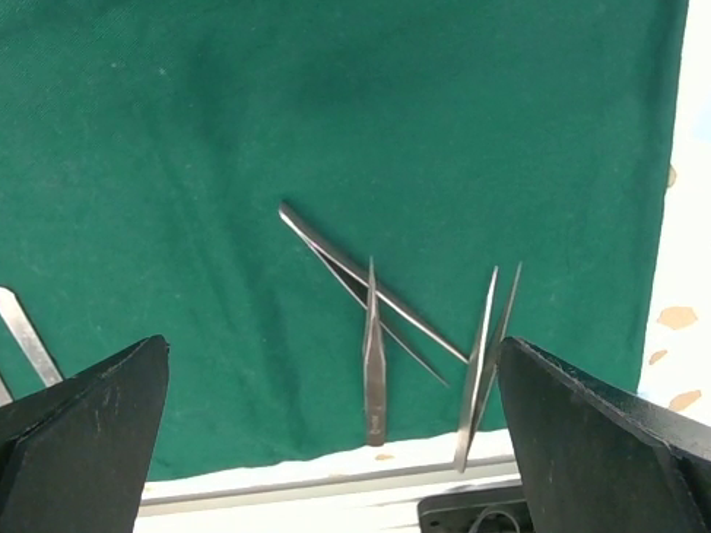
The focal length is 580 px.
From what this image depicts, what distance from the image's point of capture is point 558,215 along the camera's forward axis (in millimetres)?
233

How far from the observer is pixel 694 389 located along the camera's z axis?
0.993ft

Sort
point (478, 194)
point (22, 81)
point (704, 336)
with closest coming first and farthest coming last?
1. point (22, 81)
2. point (478, 194)
3. point (704, 336)

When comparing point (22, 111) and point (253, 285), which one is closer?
point (22, 111)

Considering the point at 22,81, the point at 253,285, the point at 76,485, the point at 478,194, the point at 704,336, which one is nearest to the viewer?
the point at 76,485

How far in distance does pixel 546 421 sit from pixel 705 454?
0.143 feet

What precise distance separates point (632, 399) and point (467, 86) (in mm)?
132

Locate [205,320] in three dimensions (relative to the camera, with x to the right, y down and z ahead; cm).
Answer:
(-6.8, 2.4, 25.7)

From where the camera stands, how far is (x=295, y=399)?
0.290m

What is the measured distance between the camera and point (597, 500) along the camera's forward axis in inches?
3.69

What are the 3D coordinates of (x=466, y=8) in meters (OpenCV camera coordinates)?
(0.035, -0.082, 0.185)

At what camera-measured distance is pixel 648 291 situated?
25.8 centimetres

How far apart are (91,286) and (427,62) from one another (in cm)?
16.6

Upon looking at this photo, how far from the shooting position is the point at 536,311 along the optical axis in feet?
0.858

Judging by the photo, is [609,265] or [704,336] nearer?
[609,265]

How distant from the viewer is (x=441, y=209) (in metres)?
0.228

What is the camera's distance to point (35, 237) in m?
0.228

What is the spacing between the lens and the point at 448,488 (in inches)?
13.64

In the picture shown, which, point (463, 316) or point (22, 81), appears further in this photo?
point (463, 316)

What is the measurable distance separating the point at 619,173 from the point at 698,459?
17.4cm

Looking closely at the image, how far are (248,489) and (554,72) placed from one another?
281 mm

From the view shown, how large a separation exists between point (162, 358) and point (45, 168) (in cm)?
11.2

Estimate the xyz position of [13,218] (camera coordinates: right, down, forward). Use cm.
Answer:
(-13.5, -1.9, 22.2)
